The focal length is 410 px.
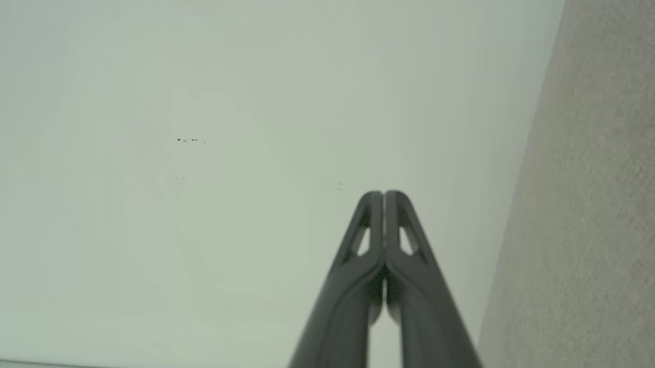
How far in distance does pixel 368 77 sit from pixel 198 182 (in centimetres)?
37.0

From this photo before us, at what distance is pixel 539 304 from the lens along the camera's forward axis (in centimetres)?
32.9

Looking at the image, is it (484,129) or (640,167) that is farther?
(484,129)

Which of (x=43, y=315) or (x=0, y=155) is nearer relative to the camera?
(x=0, y=155)

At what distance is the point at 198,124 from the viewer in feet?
2.256

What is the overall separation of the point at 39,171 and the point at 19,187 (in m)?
0.059

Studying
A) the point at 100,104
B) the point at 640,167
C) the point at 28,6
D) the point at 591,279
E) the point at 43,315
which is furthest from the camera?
the point at 43,315

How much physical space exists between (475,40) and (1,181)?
863mm

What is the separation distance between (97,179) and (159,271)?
0.830 feet

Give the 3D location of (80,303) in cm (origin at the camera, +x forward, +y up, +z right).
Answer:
(97.3, -26.9, -55.3)

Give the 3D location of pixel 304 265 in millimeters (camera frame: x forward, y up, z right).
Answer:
(865, -171, -47)

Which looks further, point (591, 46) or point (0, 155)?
point (0, 155)

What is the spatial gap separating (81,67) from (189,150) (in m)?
0.194

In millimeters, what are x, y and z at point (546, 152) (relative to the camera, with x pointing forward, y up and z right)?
(319, 27, 184)

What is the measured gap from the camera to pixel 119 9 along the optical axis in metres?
0.590

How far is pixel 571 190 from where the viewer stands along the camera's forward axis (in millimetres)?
269

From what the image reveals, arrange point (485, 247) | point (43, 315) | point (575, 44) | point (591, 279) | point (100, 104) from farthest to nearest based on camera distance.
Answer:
point (43, 315) > point (485, 247) > point (100, 104) > point (575, 44) > point (591, 279)

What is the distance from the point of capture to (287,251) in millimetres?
846

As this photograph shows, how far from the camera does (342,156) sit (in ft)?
2.237

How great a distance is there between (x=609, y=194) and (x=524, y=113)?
1.320 feet

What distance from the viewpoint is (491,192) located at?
0.681 metres

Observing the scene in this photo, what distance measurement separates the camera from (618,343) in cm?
21.1

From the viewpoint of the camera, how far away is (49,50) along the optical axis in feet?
2.111
